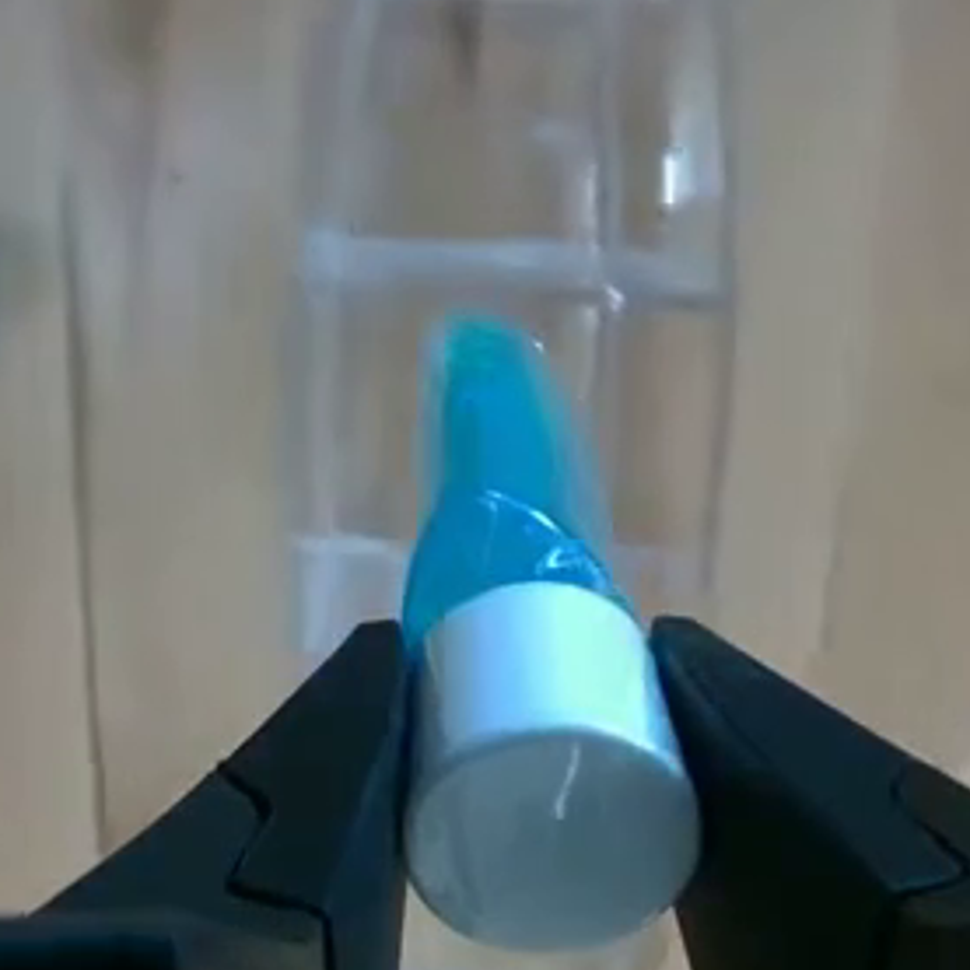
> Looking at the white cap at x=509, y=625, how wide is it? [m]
~0.019 metres.
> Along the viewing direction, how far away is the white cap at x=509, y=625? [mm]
~93 millimetres.
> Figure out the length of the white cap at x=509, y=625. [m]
~0.029 metres.
